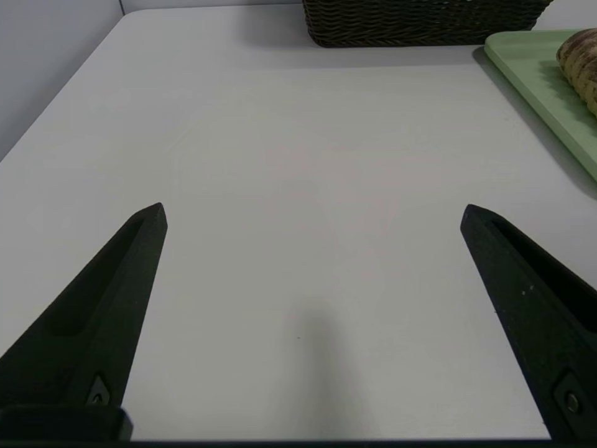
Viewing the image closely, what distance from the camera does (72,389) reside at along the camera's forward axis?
2.49 inches

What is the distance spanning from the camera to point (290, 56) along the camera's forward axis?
0.42 m

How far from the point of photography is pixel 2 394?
0.06 m

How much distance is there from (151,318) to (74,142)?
193 mm

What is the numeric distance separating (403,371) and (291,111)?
0.772 ft

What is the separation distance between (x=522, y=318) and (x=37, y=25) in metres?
0.46

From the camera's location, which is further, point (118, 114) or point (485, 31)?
point (485, 31)

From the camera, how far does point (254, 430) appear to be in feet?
0.53

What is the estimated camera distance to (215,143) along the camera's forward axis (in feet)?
1.01

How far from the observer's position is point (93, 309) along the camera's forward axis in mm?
78

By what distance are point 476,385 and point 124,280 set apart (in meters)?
0.16

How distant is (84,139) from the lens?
315 mm

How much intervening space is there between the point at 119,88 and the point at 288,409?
1.118 feet

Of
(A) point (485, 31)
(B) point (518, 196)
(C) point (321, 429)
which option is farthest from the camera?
(A) point (485, 31)

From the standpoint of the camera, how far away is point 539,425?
16.4 centimetres

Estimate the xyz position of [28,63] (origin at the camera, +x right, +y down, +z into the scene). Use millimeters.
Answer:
(-247, -147, 352)

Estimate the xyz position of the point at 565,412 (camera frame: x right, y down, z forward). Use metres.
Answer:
(0.052, 0.037, 0.079)

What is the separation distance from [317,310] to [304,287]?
0.02 metres

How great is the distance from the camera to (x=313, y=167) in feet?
0.94

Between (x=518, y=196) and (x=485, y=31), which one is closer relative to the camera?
(x=518, y=196)

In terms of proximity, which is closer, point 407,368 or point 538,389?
point 538,389

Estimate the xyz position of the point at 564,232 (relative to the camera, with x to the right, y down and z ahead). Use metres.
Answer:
(0.155, 0.005, 0.240)

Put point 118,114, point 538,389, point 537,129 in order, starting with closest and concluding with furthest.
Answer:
point 538,389
point 537,129
point 118,114
